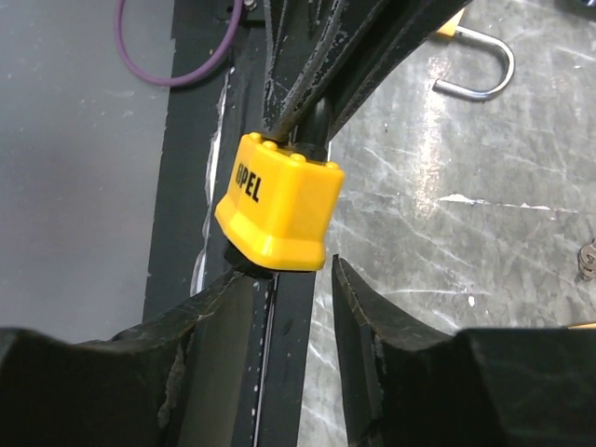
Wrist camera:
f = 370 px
- Lateral shift needed to align the end effector with the yellow padlock at (274,211)? Measure in millimetres. A rough figure will do. Format: JSON Count right as positive.
- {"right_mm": -4}
